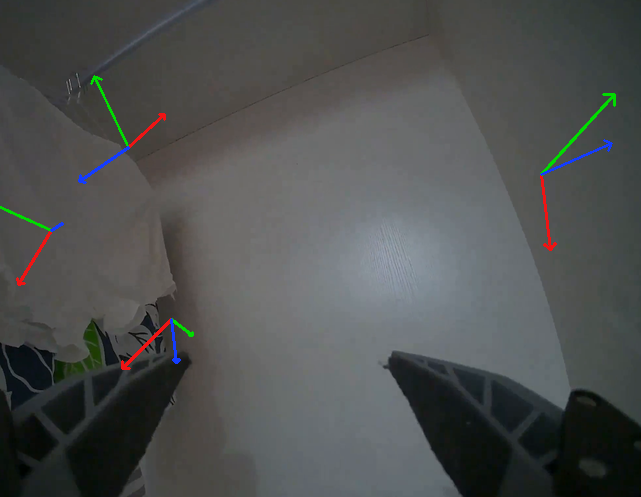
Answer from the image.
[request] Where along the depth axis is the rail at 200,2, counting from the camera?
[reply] roughly 43.2 centimetres
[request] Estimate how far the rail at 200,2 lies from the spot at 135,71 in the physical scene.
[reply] roughly 17.5 centimetres
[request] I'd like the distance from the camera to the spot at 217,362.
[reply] roughly 53.4 centimetres
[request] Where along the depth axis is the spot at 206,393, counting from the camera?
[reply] roughly 52.2 centimetres
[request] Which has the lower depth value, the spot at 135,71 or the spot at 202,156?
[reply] the spot at 135,71
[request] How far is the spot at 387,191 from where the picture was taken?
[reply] roughly 53.5 centimetres
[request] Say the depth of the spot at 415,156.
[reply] roughly 53.8 centimetres
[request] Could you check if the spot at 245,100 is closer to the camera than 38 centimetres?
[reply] nope
